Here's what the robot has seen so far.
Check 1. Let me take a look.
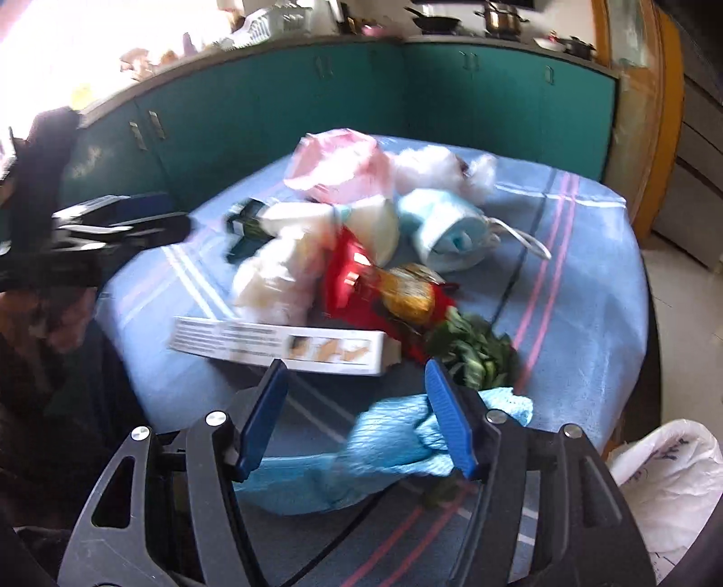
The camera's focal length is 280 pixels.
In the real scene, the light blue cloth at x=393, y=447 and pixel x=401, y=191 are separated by 19.7 cm, point to point.
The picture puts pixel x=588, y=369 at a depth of 12.9 cm.
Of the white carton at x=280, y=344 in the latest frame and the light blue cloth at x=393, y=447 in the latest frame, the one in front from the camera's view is the light blue cloth.
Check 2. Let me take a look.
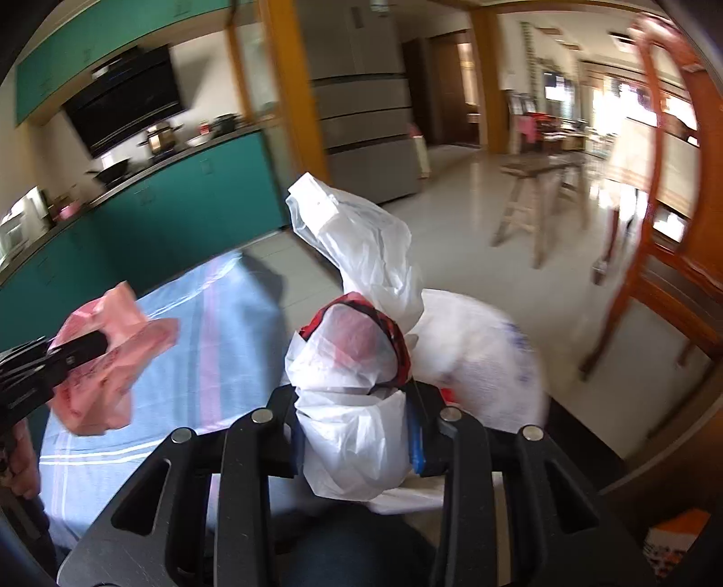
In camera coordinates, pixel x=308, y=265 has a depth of 152.4 cm.
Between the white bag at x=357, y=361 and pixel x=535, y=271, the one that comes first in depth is the white bag at x=357, y=361.
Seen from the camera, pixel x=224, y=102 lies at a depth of 165.0 cm.
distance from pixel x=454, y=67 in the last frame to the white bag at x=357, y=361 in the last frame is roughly 520.9 cm
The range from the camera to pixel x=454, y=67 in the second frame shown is 327.8 cm.
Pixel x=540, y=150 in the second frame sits 302.8 cm from the camera.
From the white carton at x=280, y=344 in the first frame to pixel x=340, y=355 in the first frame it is 3.2 cm.
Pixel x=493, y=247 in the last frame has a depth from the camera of 136.3 cm.
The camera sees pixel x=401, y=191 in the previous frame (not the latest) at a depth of 22.6 cm.
